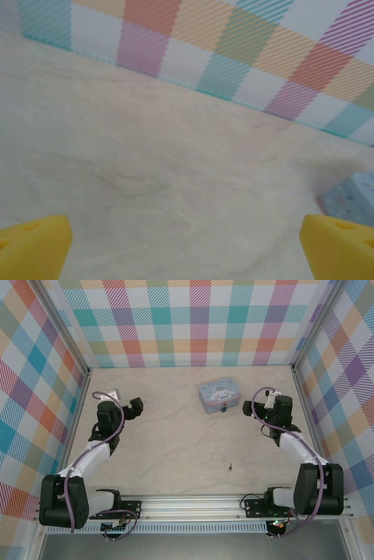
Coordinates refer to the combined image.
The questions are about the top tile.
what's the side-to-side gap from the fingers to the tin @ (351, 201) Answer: Right: 24.9 centimetres
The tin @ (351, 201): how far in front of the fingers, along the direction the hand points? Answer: 19.5 centimetres
